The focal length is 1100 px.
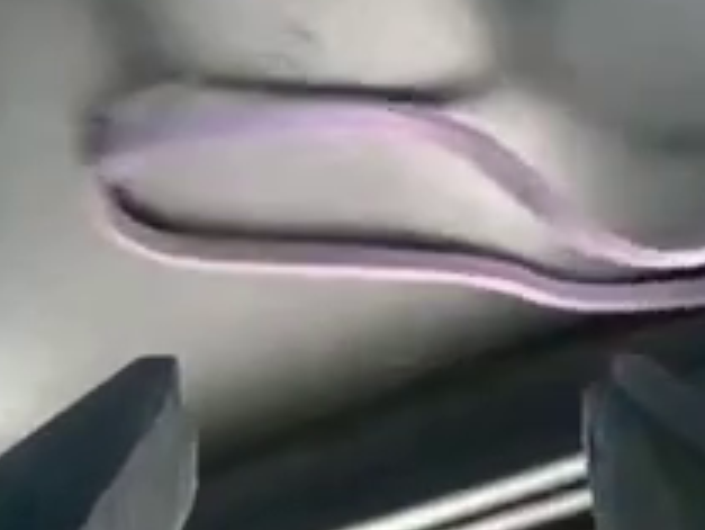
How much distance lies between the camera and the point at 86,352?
6.50 inches

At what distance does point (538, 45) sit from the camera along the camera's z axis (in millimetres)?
124

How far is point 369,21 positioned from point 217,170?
0.028m

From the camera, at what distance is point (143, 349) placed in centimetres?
16.7

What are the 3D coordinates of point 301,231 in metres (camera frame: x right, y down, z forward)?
(-0.007, -0.005, 0.144)

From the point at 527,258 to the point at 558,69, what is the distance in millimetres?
34

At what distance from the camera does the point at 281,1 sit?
113mm

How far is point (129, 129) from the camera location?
126 millimetres

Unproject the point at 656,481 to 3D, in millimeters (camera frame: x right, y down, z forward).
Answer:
(24, 17, 89)

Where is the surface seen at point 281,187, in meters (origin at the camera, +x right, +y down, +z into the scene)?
(-0.009, -0.010, 0.135)

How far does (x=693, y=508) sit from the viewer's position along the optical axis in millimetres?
83

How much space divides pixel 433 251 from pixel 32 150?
0.179ft

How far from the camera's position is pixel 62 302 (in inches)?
6.04

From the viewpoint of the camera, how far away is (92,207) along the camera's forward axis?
13.7 cm

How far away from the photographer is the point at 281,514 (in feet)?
0.639
